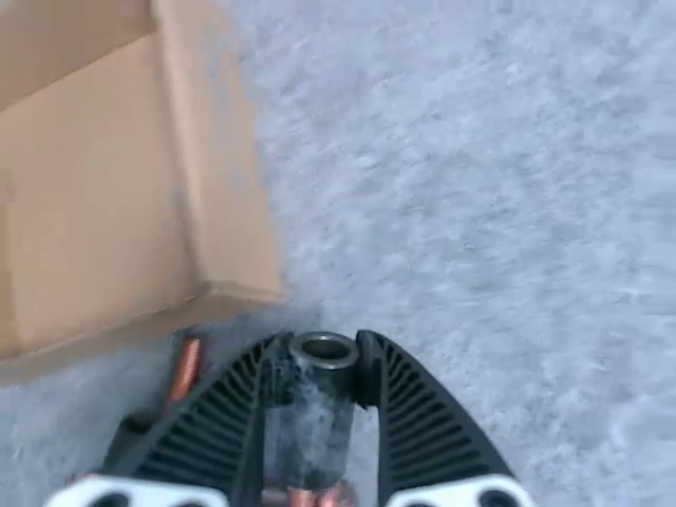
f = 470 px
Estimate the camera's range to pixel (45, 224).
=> It's roughly 9.5 inches from the lens.
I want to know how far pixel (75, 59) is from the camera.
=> 9.6 inches from the camera.
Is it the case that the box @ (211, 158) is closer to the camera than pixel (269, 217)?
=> Yes.
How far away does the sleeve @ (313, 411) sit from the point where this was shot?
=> About 4.5 inches from the camera.
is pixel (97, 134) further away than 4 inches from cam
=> Yes.
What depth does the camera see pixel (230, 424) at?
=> I'd estimate 3.5 inches.
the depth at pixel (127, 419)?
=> 7.9 inches, roughly.
